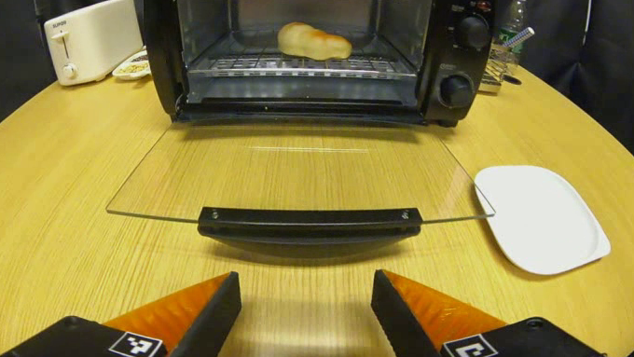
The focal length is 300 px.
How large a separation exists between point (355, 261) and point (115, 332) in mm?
149

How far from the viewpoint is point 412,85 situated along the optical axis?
0.301 m

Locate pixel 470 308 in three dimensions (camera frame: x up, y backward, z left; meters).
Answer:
(-0.063, -0.102, -0.063)

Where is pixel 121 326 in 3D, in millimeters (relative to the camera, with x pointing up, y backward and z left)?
(-66, -81, 72)

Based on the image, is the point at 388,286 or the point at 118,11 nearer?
the point at 388,286

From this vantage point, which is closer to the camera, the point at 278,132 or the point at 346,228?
the point at 346,228

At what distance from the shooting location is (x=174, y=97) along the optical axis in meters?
0.262

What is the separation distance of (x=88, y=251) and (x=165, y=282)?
0.245 feet

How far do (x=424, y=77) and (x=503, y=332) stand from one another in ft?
0.832

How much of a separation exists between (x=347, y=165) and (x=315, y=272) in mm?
117

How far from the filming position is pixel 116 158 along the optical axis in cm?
24.9

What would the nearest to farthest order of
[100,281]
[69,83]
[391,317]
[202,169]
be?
[391,317] → [100,281] → [202,169] → [69,83]

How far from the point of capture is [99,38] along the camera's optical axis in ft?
1.133

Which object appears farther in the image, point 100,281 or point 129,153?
point 129,153

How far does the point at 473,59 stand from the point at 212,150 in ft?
0.886

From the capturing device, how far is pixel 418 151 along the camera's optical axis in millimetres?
278

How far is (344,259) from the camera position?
0.615 feet

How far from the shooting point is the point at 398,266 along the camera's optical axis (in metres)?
0.184

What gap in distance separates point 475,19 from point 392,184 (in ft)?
0.615

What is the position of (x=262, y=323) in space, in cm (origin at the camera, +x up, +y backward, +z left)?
(-9.6, -15.1, 3.1)

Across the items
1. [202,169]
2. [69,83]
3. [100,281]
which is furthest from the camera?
[69,83]

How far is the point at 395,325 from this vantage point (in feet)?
0.368

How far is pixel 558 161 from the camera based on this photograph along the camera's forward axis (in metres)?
0.269
